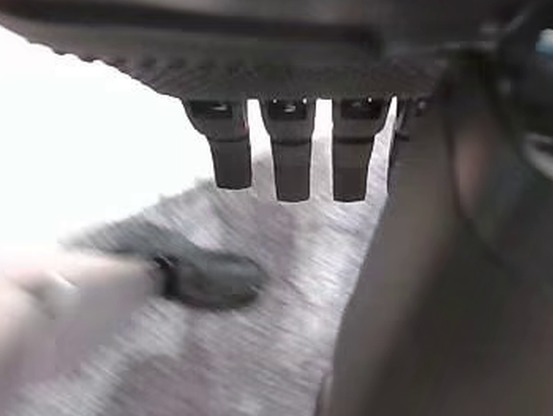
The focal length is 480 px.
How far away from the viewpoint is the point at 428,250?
2.37 inches

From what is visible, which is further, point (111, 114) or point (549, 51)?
point (111, 114)

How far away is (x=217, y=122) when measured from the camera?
0.164 meters

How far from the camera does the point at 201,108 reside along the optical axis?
156 millimetres

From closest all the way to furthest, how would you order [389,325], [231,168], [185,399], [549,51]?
[549,51] < [389,325] < [231,168] < [185,399]

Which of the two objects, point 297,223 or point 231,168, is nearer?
point 231,168

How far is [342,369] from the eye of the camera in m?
0.085

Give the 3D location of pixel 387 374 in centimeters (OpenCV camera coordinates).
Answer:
(1.7, 2.6, 7.2)

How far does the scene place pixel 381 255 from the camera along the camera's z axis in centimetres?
7.2

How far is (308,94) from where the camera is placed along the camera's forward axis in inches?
3.98

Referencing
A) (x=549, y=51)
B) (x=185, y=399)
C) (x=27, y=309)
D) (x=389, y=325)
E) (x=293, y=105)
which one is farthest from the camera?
(x=185, y=399)

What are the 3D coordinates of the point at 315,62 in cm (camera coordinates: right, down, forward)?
(0.5, -2.0, 6.5)

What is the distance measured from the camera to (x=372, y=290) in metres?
0.075

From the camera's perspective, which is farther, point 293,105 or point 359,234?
point 359,234

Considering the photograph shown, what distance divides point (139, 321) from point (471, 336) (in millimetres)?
540

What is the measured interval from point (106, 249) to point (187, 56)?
53.6 cm

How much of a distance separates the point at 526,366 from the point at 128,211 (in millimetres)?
552

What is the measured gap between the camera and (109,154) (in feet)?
1.909

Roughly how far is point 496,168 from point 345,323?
0.045 metres

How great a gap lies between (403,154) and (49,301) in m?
0.279

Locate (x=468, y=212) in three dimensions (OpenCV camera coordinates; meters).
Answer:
(0.023, 0.001, 0.054)

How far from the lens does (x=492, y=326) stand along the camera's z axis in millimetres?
58

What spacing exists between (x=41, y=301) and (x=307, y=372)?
13.45 inches
